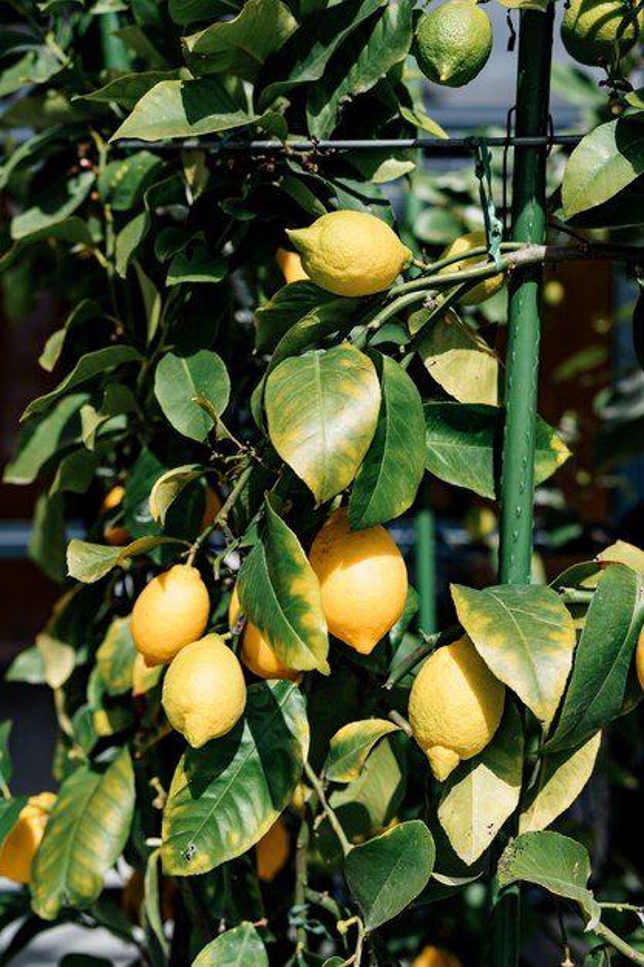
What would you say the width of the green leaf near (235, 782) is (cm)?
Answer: About 6.8 centimetres
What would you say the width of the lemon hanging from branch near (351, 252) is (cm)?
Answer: About 4.9 centimetres
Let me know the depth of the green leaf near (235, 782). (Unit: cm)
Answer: About 107.8 centimetres
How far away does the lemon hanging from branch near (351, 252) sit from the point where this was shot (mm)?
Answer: About 1018 millimetres
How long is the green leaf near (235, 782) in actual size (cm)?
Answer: About 13.9 centimetres
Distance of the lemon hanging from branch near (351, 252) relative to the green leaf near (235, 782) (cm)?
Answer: About 33.3 centimetres
